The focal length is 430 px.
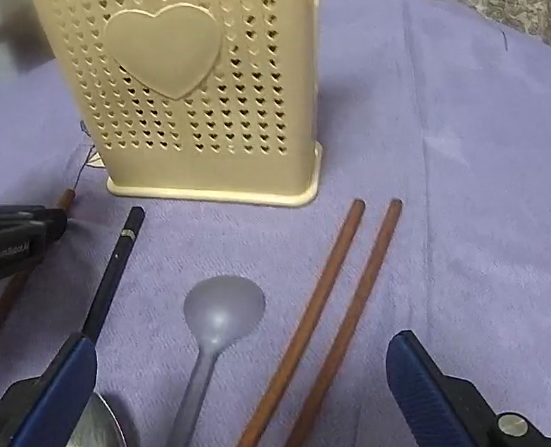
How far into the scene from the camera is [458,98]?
31.4cm

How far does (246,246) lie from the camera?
226mm

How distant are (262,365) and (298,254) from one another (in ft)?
0.208

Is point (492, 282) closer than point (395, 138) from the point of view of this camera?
Yes

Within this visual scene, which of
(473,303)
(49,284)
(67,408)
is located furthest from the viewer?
(49,284)

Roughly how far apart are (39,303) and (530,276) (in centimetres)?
26.0

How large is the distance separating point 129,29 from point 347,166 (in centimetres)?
15.2

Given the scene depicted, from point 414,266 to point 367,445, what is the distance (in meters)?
0.093

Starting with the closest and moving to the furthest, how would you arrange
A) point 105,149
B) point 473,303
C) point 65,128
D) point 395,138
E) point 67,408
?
1. point 67,408
2. point 473,303
3. point 105,149
4. point 395,138
5. point 65,128

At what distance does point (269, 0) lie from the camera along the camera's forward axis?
0.160m

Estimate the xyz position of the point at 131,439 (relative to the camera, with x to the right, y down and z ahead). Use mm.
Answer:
(-58, 89, 155)

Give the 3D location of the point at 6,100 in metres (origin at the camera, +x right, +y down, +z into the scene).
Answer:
(-0.284, -0.132, 0.384)

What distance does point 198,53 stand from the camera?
0.595 ft

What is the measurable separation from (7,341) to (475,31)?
49.5cm

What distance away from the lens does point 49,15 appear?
17.2 cm

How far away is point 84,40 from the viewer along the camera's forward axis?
0.597ft

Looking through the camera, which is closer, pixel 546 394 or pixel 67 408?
pixel 67 408

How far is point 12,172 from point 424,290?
0.297m

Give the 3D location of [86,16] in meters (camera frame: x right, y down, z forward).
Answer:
(-0.086, -0.097, 0.172)

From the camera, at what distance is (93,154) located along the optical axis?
291mm

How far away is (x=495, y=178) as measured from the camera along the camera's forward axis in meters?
0.249

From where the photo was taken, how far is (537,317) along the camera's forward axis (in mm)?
181
